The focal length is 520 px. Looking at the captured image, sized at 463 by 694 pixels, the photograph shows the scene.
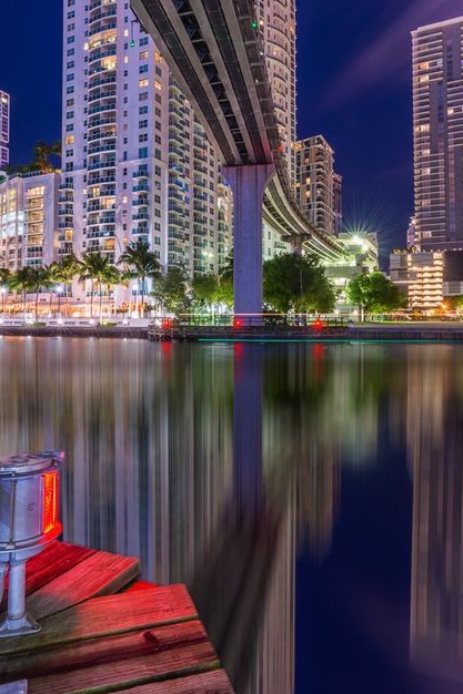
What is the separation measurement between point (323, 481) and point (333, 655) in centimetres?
449

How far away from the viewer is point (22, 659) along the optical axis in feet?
10.6

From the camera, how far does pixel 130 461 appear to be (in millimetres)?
10222

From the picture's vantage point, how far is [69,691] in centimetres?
296

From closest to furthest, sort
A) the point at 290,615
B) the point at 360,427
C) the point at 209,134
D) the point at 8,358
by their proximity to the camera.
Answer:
the point at 290,615 → the point at 360,427 → the point at 8,358 → the point at 209,134

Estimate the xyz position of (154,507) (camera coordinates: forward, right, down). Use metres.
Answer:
(7.95, -1.14, 2.30)

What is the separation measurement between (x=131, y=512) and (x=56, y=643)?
444 cm

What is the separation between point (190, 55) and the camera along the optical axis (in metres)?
36.8

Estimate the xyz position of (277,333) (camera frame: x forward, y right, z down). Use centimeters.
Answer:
(5085, 428, -158)

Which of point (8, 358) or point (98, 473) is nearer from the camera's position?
point (98, 473)

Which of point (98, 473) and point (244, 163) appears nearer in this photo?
point (98, 473)

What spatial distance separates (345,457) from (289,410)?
467cm

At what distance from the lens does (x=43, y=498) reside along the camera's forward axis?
130 inches

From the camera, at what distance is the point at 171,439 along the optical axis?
12014mm

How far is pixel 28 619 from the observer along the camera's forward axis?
3.59m

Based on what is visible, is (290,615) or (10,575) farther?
(290,615)

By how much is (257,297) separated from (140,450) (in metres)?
42.3

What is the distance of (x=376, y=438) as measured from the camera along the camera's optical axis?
12.5m

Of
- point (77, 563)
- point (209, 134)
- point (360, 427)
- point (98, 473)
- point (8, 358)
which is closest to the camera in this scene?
point (77, 563)

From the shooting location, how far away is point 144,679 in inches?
122

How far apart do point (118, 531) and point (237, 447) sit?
15.1 ft

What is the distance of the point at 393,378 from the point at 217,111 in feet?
105

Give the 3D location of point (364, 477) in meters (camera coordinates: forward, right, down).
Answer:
(9.81, 2.35, 2.26)
